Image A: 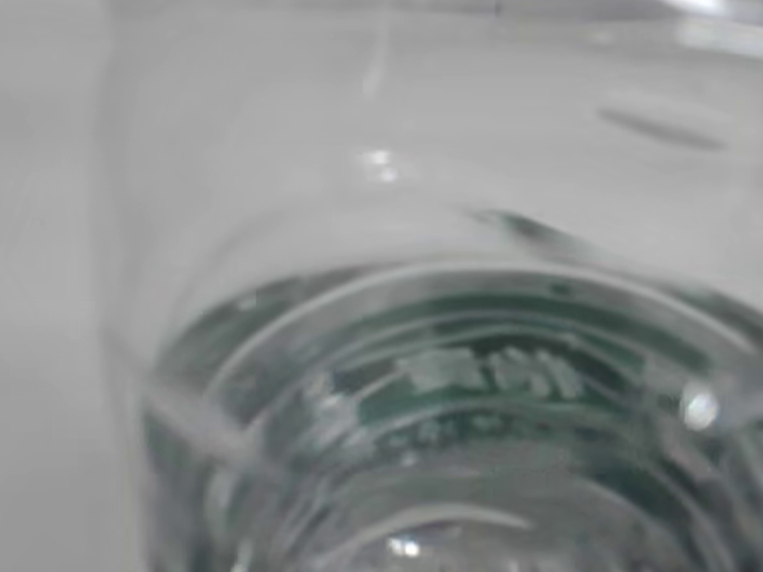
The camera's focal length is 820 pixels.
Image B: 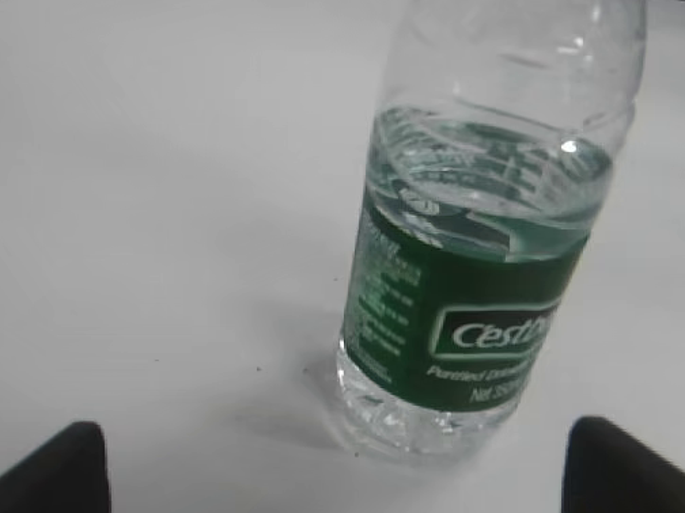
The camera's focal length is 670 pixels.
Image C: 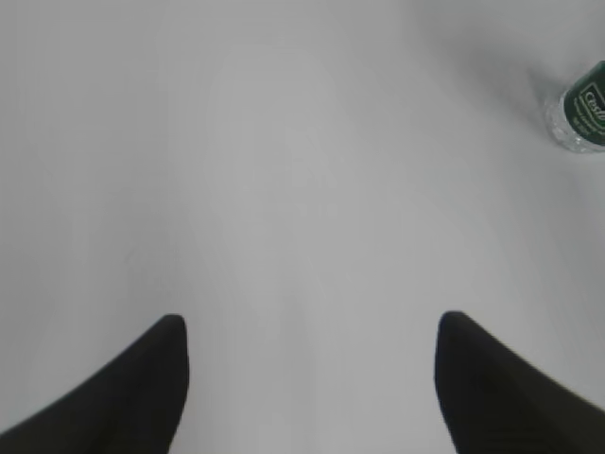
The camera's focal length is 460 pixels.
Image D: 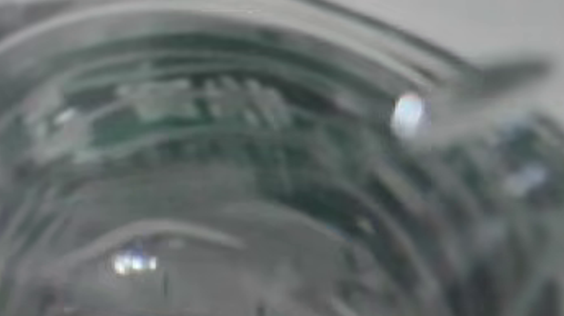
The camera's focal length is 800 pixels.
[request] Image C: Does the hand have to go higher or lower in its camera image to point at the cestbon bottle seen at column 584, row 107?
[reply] up
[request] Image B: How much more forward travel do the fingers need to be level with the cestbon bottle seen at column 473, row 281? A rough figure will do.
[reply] 5 cm
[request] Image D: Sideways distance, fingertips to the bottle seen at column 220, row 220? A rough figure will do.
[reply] right 1 cm
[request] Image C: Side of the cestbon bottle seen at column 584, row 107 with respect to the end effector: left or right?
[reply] right
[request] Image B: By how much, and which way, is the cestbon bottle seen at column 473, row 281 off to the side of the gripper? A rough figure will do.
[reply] right 3 cm
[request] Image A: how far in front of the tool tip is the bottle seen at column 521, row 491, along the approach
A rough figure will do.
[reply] 6 cm
